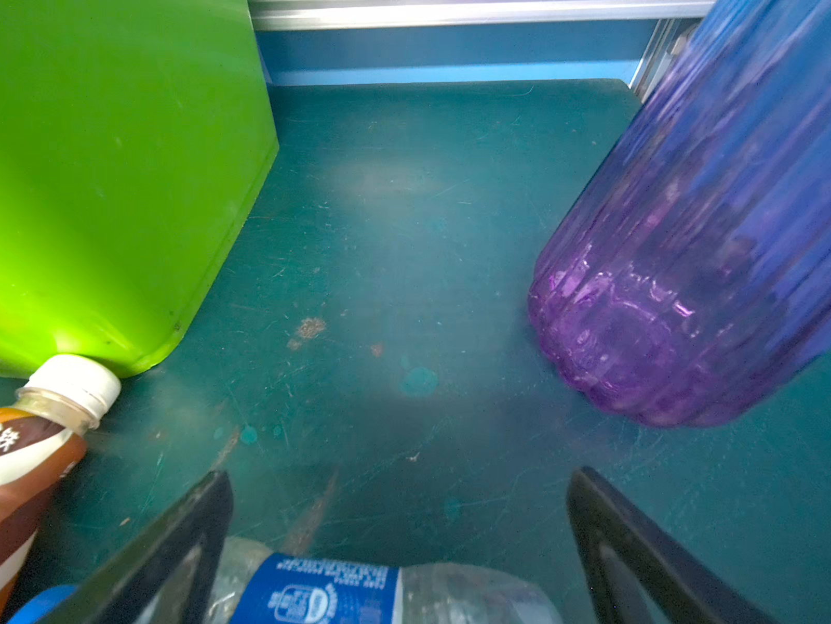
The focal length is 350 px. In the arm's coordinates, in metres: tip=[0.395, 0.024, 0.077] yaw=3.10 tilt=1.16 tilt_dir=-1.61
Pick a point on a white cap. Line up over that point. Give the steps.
White cap: pixel (76, 378)
Where the gripper would land: (390, 525)
Offset right in the image ≈ -0.138 m
Offset up in the image ≈ 0.049 m
Image right, in the arm's axes = (cos(yaw), sin(yaw)) = (cos(3.10), sin(3.10)) = (-0.999, 0.042)
Image up, in the arm's axes = (-sin(yaw), cos(yaw)) = (-0.042, -0.999)
Move = offset right · image right + offset up · image up = -0.138 · (-0.999, 0.042) + 0.049 · (-0.042, -0.999) = (0.136, -0.055) m
New position = tip + move = (0.395, 0.024) + (0.136, -0.055) = (0.531, -0.031) m
Length of the move = √(0.136² + (-0.055)²) = 0.147 m
Lined up to begin with (within 0.02 m)? 0.147 ≥ 0.02, so no
